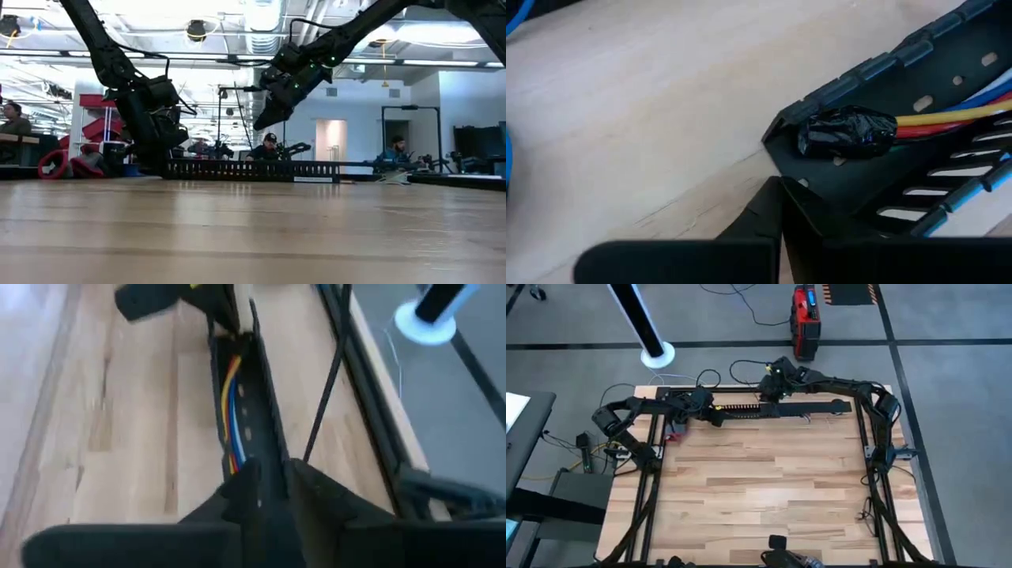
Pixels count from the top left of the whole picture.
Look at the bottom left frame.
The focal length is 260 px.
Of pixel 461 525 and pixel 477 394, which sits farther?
pixel 477 394

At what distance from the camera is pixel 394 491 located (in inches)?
8.89

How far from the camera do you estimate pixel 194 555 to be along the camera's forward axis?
0.035m

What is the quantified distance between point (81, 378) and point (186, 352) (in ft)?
0.413

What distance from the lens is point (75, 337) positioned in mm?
326

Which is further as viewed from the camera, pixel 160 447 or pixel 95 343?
pixel 95 343

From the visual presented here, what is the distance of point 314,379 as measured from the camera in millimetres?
293

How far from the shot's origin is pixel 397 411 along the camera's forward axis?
0.268 meters

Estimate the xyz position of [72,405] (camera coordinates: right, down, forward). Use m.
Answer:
(-0.199, -0.023, 0.279)

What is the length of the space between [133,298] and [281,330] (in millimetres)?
180

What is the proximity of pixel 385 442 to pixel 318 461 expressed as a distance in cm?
6.6

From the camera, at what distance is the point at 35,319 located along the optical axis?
13.38 inches

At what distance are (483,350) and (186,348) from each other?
5.061 feet

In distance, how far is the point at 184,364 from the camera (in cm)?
30.6

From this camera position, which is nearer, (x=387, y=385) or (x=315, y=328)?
(x=387, y=385)

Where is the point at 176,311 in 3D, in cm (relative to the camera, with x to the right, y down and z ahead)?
(-10.4, -15.8, 34.7)

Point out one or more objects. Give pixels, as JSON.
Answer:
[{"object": "cables", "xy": [230, 414]}, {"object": "ziptie", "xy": [324, 402]}]

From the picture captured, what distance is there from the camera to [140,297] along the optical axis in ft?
0.715
